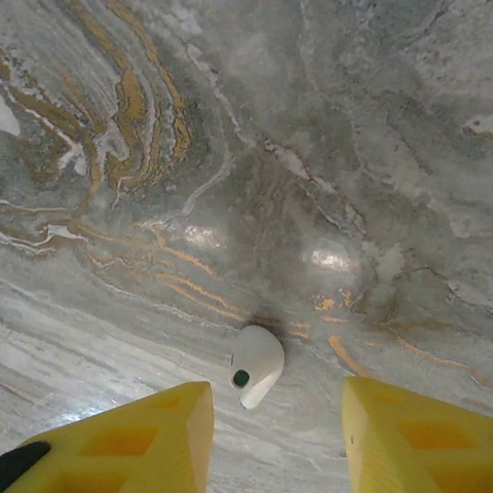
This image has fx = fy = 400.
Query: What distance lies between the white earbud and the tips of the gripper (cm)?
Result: Around 1.3 cm
